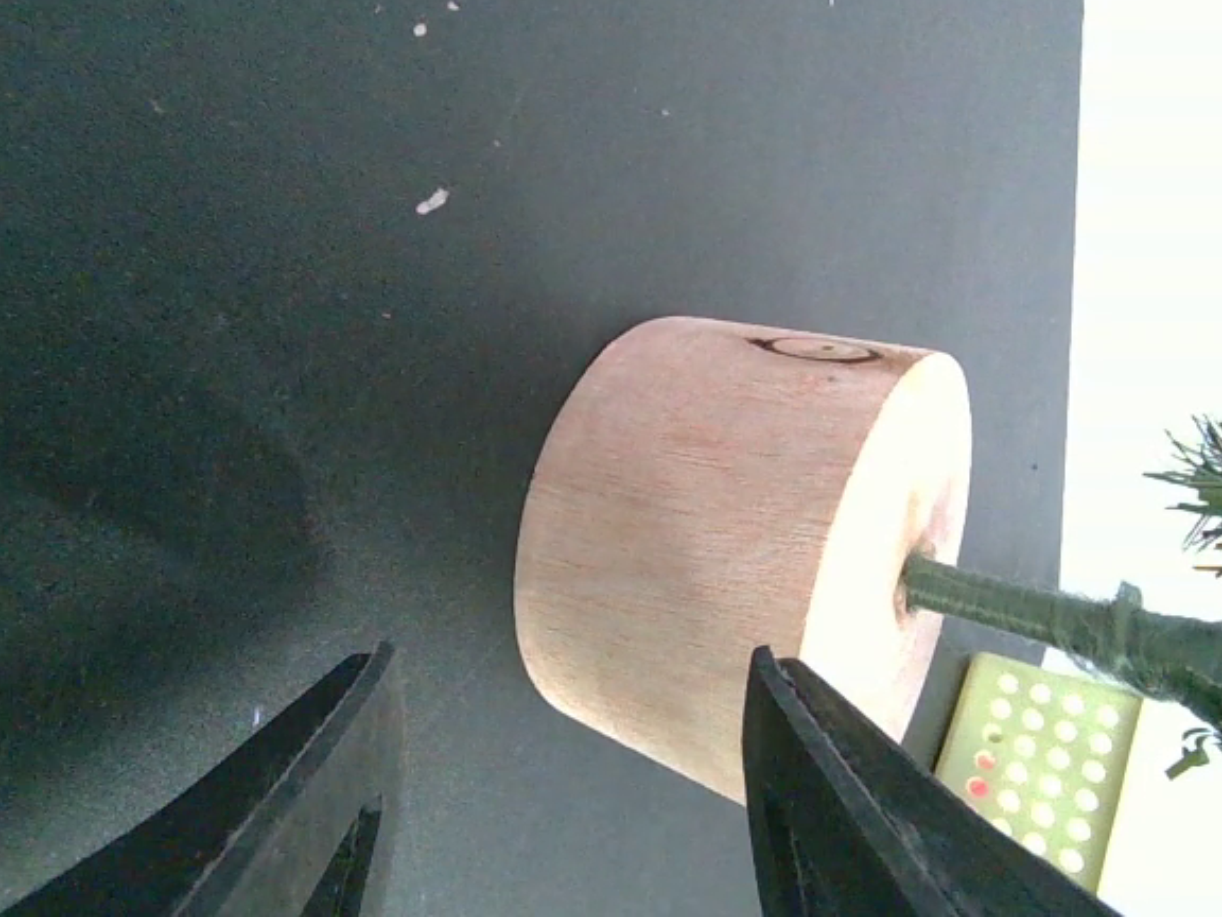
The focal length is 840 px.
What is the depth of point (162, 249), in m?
0.08
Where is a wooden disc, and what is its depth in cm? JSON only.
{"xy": [741, 480], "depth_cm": 11.5}
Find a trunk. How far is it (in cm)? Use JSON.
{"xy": [1184, 661], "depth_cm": 11.2}
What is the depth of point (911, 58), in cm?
23.5
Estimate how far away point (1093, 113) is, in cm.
47.4
